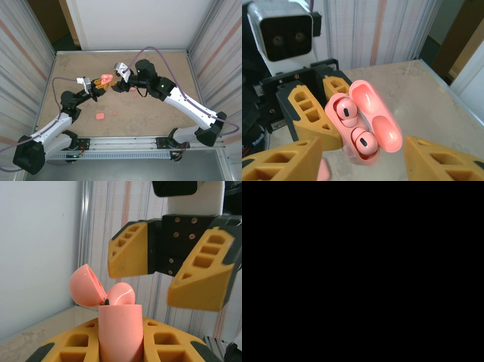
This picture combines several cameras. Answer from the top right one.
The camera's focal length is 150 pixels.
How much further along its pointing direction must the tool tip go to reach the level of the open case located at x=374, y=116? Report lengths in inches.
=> 0.9
